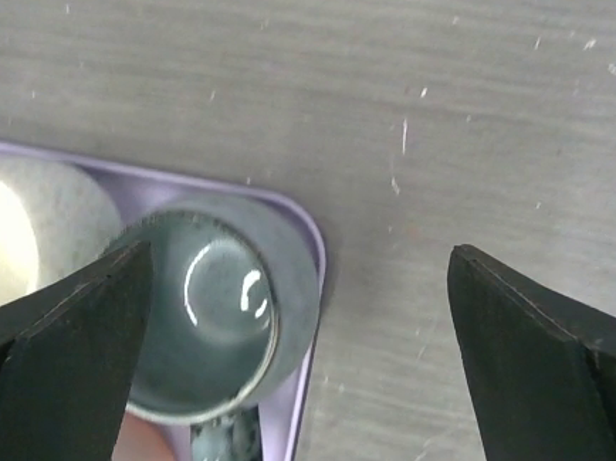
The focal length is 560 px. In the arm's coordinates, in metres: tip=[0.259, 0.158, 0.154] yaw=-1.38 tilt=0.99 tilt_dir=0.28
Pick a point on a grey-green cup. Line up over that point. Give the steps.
Grey-green cup: at (207, 318)
Going straight down, the gripper lands at: (340, 253)
Gap right in the image ~ -0.069 m
Gap up in the image ~ -0.034 m
Image right, in the arm's axes = (cos(yaw), sin(yaw)) = (cos(-1.38), sin(-1.38)) = (0.190, -0.982)
Image up, in the arm's axes = (-sin(yaw), cos(yaw)) = (0.982, 0.190)
Move = gap right * image right + gap up * image up = -0.069 * (0.190, -0.982) + (-0.034) * (0.982, 0.190) = (-0.046, 0.061) m
Goal = tip + move = (0.259, 0.158) + (-0.046, 0.061) = (0.213, 0.219) m
Distance to move = sqrt((-0.046)**2 + 0.061**2) = 0.076 m
Lined up before the move (within 0.02 m)? 0.076 >= 0.02, so no
